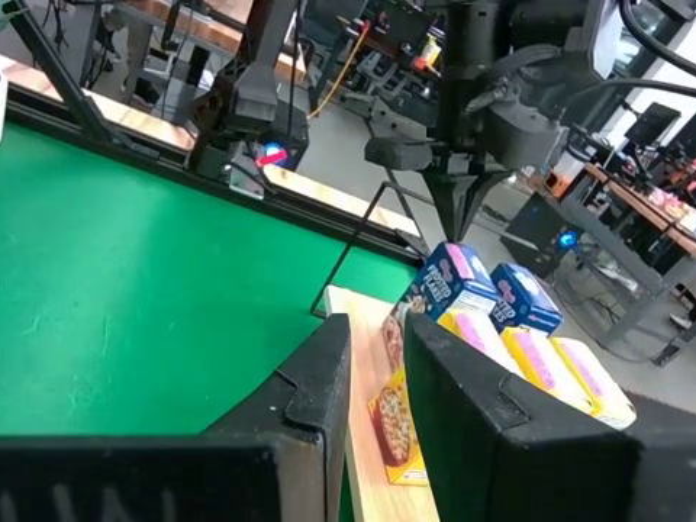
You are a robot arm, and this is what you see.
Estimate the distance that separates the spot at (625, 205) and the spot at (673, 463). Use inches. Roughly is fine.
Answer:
165 inches
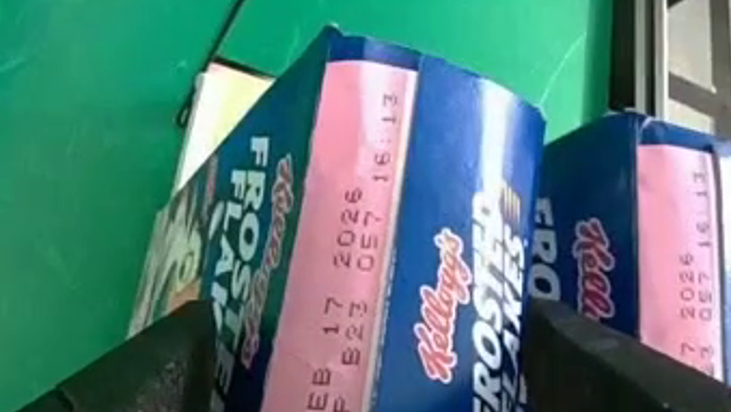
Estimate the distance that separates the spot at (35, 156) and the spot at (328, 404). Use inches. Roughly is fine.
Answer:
7 inches
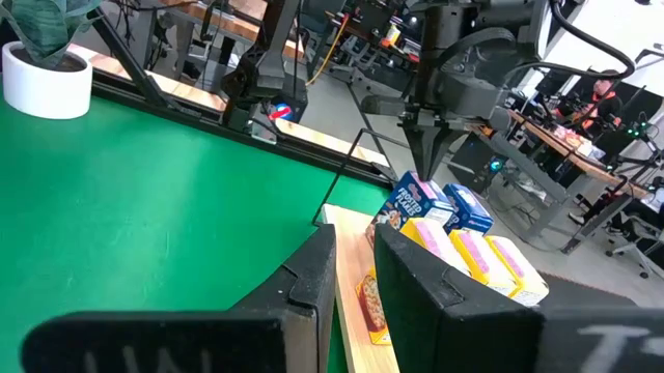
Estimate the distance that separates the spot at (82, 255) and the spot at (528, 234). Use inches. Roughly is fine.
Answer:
139 inches
